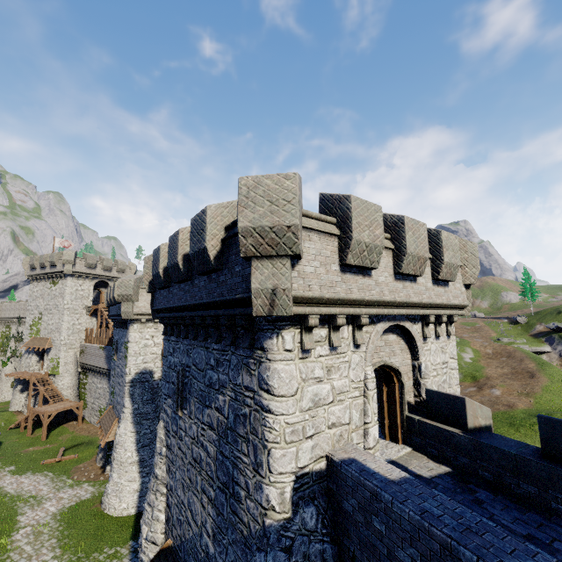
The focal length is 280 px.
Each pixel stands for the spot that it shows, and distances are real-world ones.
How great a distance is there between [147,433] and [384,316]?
2165 centimetres

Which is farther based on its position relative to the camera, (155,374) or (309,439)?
(155,374)

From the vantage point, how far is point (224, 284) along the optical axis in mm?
7801

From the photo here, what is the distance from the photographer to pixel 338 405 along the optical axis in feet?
24.7

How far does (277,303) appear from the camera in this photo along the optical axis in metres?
6.24

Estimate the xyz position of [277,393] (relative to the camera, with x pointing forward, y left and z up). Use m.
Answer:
(6.55, 0.07, -2.63)

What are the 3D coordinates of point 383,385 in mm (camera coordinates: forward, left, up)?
(10203, -3715, -3810)

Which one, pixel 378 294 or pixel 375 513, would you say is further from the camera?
pixel 378 294

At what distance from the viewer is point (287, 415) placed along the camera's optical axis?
654 centimetres

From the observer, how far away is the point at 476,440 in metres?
7.66

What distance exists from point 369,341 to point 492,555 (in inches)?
198

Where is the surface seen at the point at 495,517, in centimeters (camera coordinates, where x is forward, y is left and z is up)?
(618, -472, -520)

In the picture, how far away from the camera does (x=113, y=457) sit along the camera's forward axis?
21.2m

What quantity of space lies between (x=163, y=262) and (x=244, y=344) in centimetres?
659

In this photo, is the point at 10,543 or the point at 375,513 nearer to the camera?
the point at 375,513

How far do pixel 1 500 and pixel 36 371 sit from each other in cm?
2361

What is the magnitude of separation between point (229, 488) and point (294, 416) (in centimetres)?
323

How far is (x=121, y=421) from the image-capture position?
21656 mm

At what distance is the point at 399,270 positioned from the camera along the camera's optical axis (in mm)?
8812

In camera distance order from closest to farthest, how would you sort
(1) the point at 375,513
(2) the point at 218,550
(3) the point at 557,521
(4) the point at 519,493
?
(1) the point at 375,513, (3) the point at 557,521, (4) the point at 519,493, (2) the point at 218,550

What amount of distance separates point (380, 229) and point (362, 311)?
7.70ft

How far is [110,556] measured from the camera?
16641mm

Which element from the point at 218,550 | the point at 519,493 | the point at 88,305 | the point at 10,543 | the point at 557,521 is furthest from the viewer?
the point at 88,305
